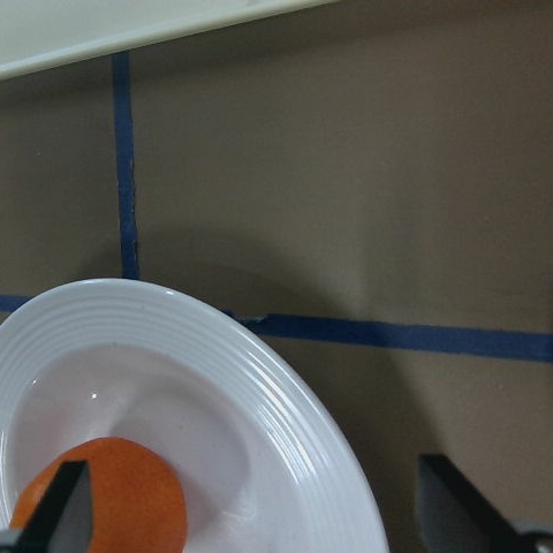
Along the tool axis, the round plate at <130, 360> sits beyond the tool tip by 3.1 in.
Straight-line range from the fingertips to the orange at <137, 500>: 3.4 in.
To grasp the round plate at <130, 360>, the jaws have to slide left.
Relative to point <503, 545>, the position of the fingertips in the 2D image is higher.
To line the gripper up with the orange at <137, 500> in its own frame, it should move 1.7 in left and 1.7 in down.
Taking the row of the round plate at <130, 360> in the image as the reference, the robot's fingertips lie below it.
